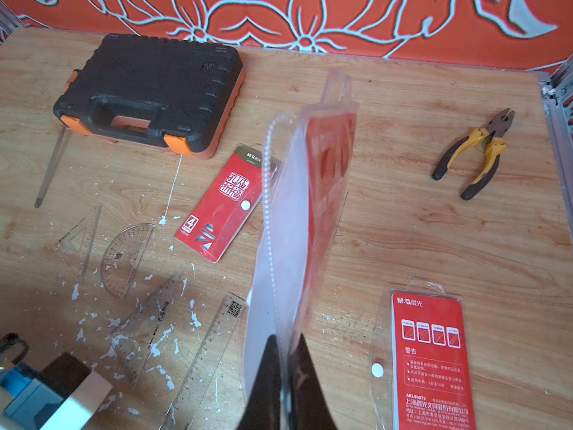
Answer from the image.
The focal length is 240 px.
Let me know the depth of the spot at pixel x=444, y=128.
around 38.0 cm

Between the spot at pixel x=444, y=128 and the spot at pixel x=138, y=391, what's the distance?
around 53.8 cm

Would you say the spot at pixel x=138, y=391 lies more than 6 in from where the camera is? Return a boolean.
true

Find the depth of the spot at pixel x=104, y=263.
around 34.0 cm

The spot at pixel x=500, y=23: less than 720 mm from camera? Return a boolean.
true

